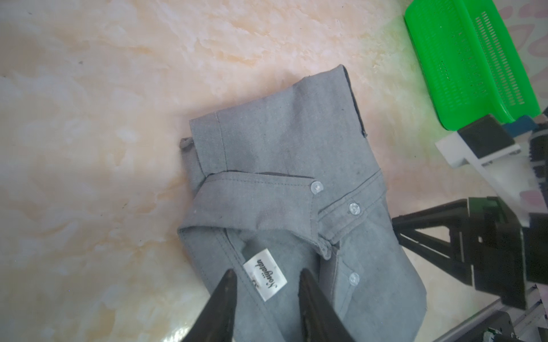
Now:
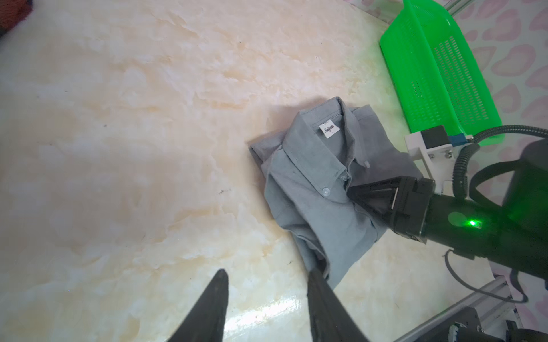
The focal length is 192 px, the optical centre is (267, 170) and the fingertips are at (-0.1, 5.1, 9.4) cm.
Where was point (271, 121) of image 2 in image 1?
[286, 83]
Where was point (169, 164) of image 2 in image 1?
[162, 119]
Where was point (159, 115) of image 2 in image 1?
[152, 59]
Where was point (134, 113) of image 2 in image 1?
[119, 52]
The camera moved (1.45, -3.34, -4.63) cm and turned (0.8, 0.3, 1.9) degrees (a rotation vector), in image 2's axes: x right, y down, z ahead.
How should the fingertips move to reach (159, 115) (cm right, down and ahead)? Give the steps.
Same point in image 1: (152, 59)
Lens distortion: small
With the camera's turn undone = (152, 59) rotated by (-0.8, -0.3, -1.9) degrees = (148, 66)
Shift in y = 66 - 115 = -49 px
Pixels from centre = 66 - 170 = -104 px
Depth = (focal length × move down - pixels from centre × move ahead) / shift = (192 × (-3.34) - (-104) × (-4.63)) / (-49) = (-641.28 - 481.52) / (-49) = -1122.8 / (-49) = 22.9 cm
Right of the camera ≈ -12.8 cm
Down from the camera ≈ -6.2 cm
Offset = (right, down, depth) - fingertips = (-12.8, -6.2, 22.9) - (-0.1, 5.1, 9.4) = (-12.7, -11.3, 13.5) cm
Between the fingers? no
